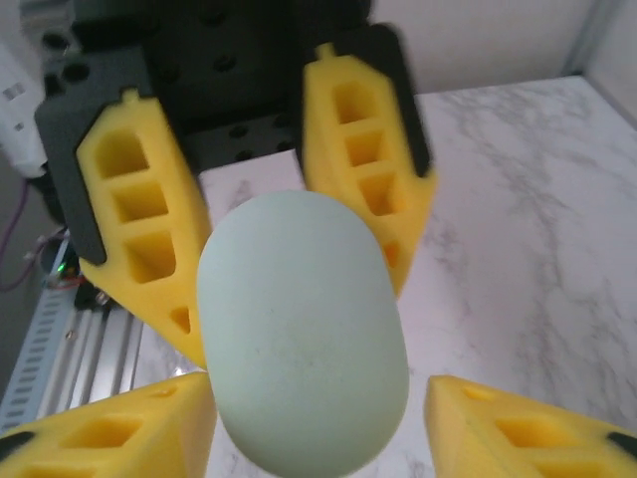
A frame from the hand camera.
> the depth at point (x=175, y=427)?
Looks like 7 cm.
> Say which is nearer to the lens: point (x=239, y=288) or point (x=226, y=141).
point (x=239, y=288)
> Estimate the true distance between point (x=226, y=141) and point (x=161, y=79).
3 cm
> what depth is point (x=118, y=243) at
The depth is 9 cm.
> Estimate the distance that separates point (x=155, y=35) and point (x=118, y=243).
The distance is about 6 cm.
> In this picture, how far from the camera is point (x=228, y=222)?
8 cm.
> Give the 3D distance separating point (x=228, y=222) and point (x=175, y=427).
4 cm
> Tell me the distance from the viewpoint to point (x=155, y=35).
Depth: 10 cm.
